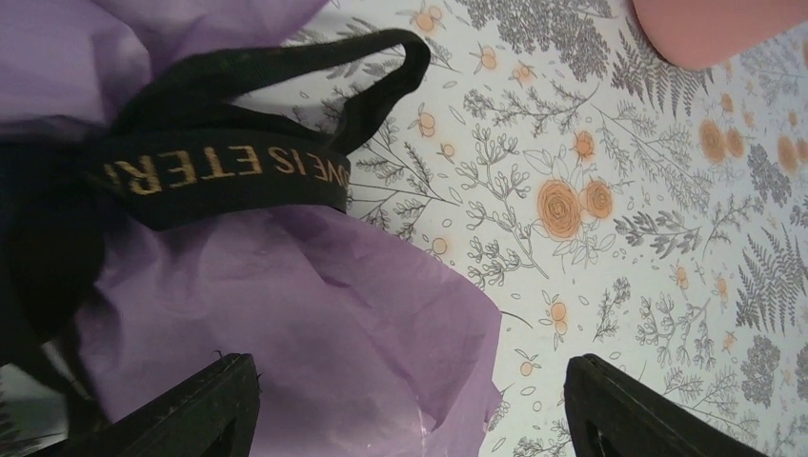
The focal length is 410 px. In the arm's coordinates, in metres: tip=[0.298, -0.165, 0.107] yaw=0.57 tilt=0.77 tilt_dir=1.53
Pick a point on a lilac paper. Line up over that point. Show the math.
Lilac paper: pixel (315, 287)
Where the gripper would land: (368, 361)
Error right in the image ≈ -0.014 m
Error up in the image ≈ 0.022 m
Image right, in the arm's axes = (cos(yaw), sin(yaw)) = (cos(0.57), sin(0.57)) = (0.842, 0.540)
Image up, in the arm's axes = (-sin(yaw), cos(yaw)) = (-0.540, 0.842)
Move = error right × image right + error up × image up = -0.014 × (0.842, 0.540) + 0.022 × (-0.540, 0.842) = (-0.024, 0.011) m
Target = tip + move = (0.298, -0.165) + (-0.024, 0.011) = (0.274, -0.154) m
Length of the move = √((-0.024)² + 0.011²) = 0.026 m
Already lined up (within 0.02 m)? 0.026 ≥ 0.02, so no
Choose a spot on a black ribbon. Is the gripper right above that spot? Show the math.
Black ribbon: pixel (238, 171)
Where the gripper would land: (368, 361)
Error right in the image ≈ -0.038 m
Error up in the image ≈ 0.053 m
Image right, in the arm's axes = (cos(yaw), sin(yaw)) = (cos(0.57), sin(0.57)) = (0.842, 0.540)
Image up, in the arm's axes = (-sin(yaw), cos(yaw)) = (-0.540, 0.842)
Move = error right × image right + error up × image up = -0.038 × (0.842, 0.540) + 0.053 × (-0.540, 0.842) = (-0.061, 0.024) m
Target = tip + move = (0.298, -0.165) + (-0.061, 0.024) = (0.237, -0.141) m
Length of the move = √((-0.061)² + 0.024²) = 0.066 m
Lined up (within 0.02 m)? 0.066 ≥ 0.02, so no
